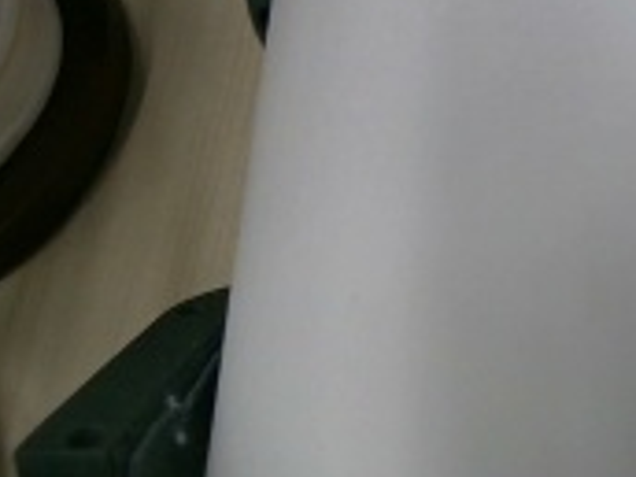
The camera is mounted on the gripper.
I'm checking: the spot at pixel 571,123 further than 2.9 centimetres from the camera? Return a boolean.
true
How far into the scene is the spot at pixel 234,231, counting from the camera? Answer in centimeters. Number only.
17.5
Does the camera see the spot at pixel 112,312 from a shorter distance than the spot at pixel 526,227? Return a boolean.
false
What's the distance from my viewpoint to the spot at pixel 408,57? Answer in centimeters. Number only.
6.5
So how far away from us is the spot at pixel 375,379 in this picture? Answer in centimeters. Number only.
6.0
